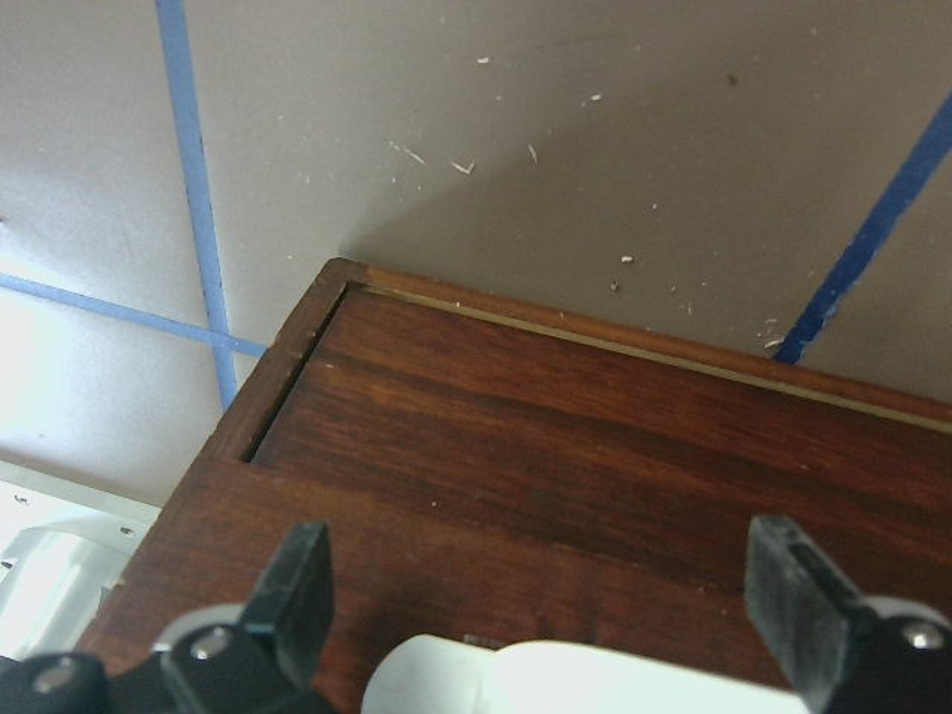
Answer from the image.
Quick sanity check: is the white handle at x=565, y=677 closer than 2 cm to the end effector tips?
No.
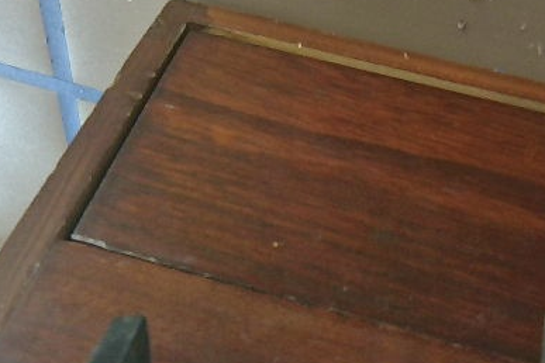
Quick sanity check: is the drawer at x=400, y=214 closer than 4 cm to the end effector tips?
No.
